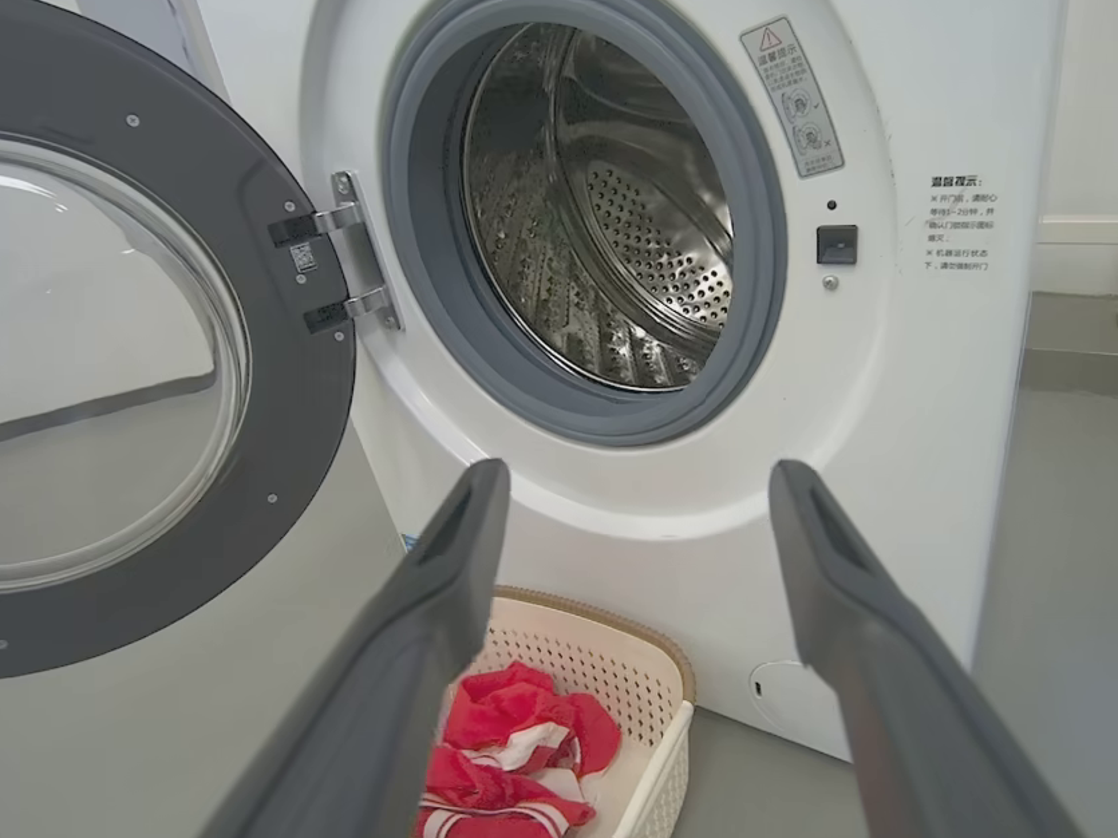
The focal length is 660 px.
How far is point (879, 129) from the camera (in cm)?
31.2
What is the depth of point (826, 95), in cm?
32.3
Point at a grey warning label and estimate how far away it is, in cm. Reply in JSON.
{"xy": [771, 40], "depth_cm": 32.5}
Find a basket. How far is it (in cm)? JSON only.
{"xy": [604, 656], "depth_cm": 57.3}
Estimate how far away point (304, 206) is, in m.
0.496
